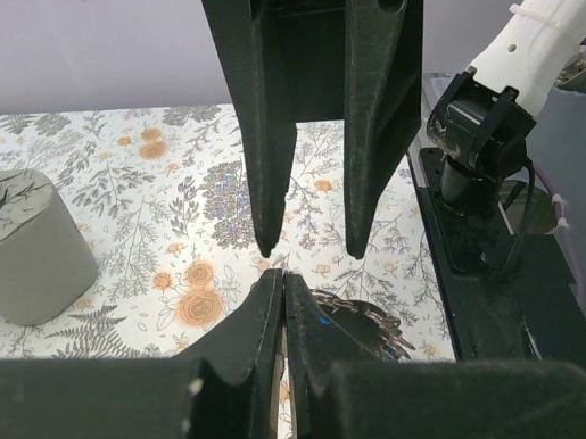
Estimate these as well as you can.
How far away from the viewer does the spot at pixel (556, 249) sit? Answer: 18.1 inches.
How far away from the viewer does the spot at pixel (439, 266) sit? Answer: 18.0 inches.
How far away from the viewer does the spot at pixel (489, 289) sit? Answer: 17.0 inches.
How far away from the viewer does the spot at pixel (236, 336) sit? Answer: 3.5 inches.
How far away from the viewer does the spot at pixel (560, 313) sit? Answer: 16.1 inches.
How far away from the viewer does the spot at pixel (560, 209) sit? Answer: 19.5 inches.
